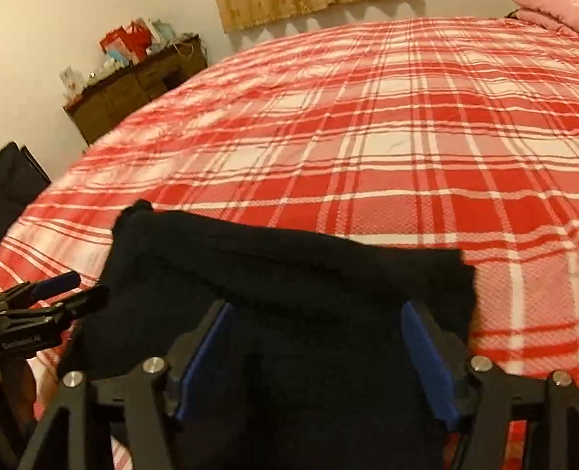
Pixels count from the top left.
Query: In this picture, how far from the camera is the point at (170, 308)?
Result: 6.5 inches
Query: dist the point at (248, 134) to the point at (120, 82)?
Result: 72.6 inches
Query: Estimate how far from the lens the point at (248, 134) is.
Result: 15.2 inches
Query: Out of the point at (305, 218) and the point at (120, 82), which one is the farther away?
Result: the point at (120, 82)
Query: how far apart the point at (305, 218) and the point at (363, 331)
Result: 4.4 inches
